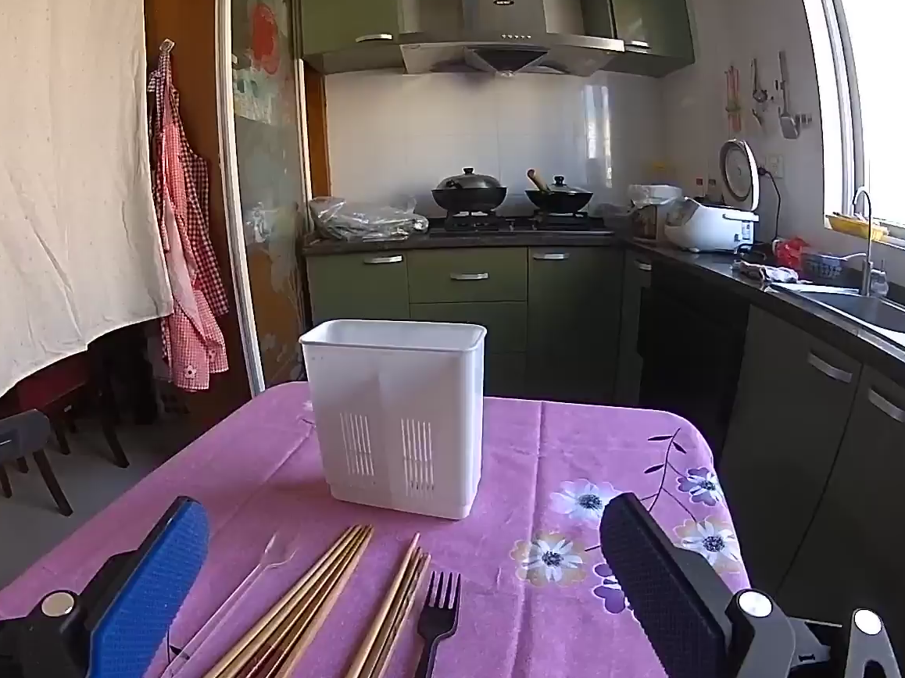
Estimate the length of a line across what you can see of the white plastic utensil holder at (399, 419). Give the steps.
Real size ≈ 16.7 cm
Edges: (386, 509), (394, 321)
Size in the image = √((394 − 386)² + (509 − 321)²) = 188 px
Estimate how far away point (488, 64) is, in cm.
178.8
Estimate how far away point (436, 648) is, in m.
0.28
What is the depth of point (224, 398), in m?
1.48
